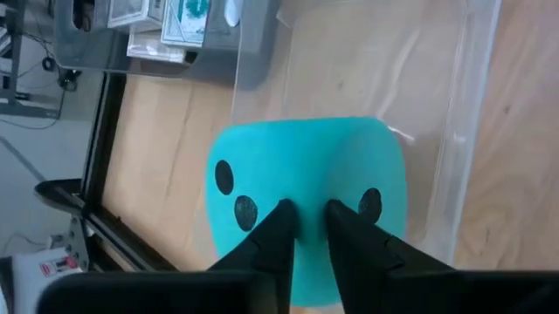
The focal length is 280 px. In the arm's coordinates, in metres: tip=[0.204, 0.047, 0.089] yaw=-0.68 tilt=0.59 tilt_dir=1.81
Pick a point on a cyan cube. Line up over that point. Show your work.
Cyan cube: at (305, 192)
Where the gripper would land: (308, 209)
Error right in the image ≈ 0.004 m
Error up in the image ≈ 0.008 m
Image right, in the arm's axes = (cos(yaw), sin(yaw)) = (cos(-0.68), sin(-0.68)) = (0.778, -0.629)
Image up, in the arm's axes = (-sin(yaw), cos(yaw)) = (0.629, 0.778)
Move = error right · image right + error up · image up = 0.004 · (0.778, -0.629) + 0.008 · (0.629, 0.778) = (0.008, 0.004) m
Goal = tip + move = (0.204, 0.047) + (0.008, 0.004) = (0.212, 0.051) m
Length of the move = √(0.008² + 0.004²) = 0.009 m
Already lined up (within 0.02 m)? 0.009 < 0.02, so yes
